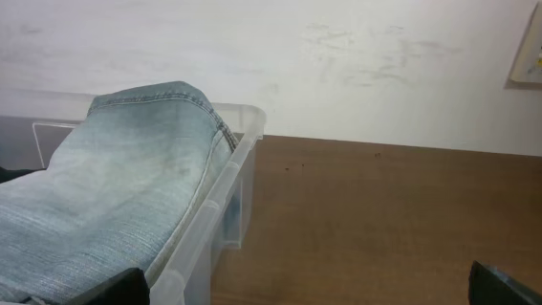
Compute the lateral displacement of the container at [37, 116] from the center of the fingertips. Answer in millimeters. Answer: Laterally, the container at [37, 116] lies away from the gripper tips by 315 mm left.
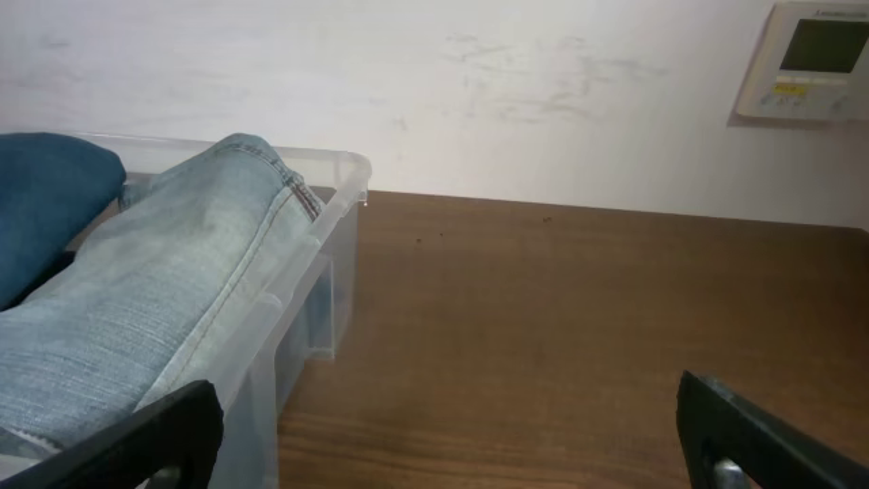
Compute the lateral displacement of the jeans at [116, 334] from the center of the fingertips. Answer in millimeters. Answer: Laterally, the jeans at [116, 334] lies away from the gripper tips by 132 mm left.
